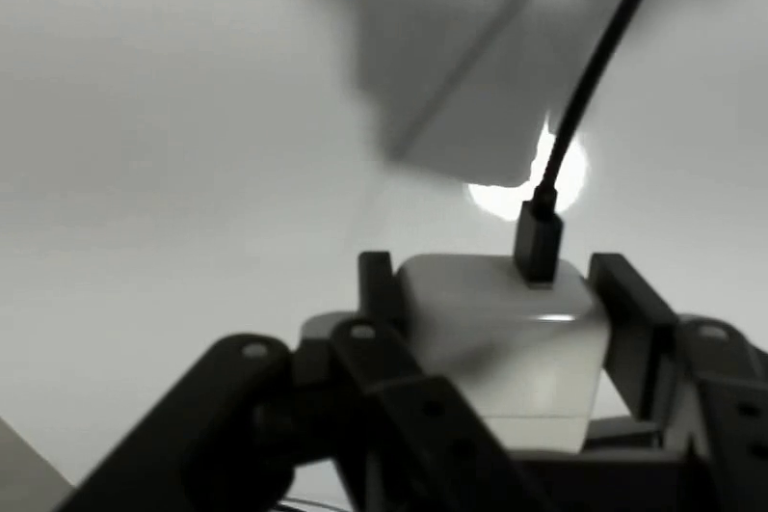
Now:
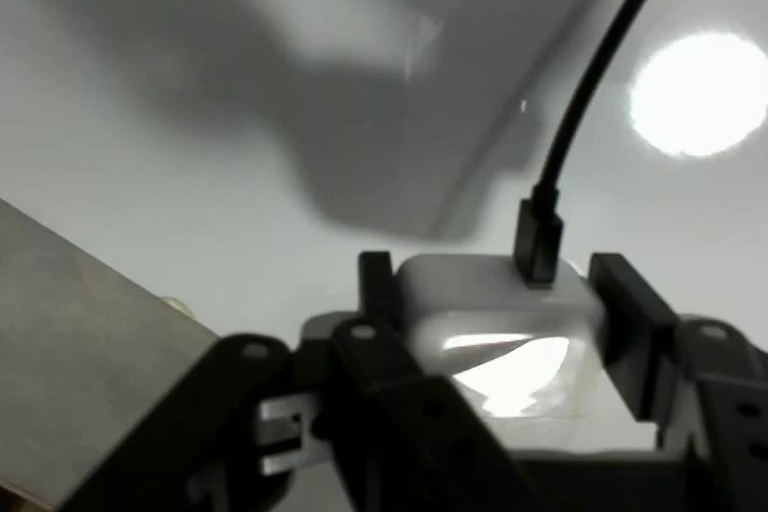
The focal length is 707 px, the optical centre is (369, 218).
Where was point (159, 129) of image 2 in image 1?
out of view
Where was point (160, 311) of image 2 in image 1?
out of view
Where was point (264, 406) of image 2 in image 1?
on the gripper
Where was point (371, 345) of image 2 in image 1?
on the gripper
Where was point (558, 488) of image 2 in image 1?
on the gripper
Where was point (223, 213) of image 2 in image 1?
out of view
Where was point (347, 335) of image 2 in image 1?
on the gripper
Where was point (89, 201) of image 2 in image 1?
out of view
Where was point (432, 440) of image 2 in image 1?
on the gripper
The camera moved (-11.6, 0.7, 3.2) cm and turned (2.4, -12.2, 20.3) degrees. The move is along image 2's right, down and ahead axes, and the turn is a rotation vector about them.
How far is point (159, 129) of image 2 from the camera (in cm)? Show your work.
In image 1: out of view, so can't triangulate
Depth ≈ 20.0 cm
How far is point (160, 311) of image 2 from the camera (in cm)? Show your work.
In image 1: out of view, so can't triangulate
Depth ≈ 24.5 cm
